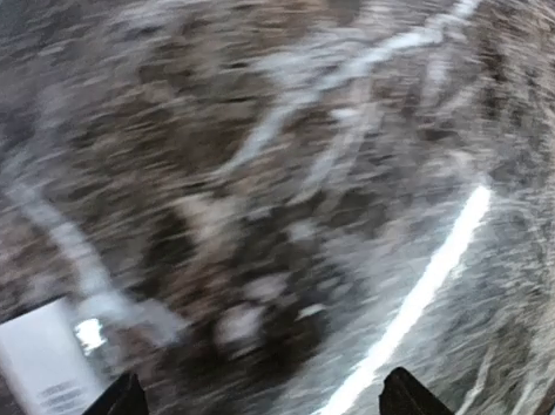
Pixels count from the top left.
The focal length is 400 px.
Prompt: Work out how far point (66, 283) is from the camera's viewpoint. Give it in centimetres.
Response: 10.9 cm

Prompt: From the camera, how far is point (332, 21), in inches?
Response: 4.9 in

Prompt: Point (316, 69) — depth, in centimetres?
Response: 12.4 cm

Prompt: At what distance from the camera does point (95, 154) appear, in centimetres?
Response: 11.1 cm

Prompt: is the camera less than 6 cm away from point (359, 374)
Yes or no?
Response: No

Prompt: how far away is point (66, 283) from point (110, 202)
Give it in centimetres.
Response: 2.9 cm

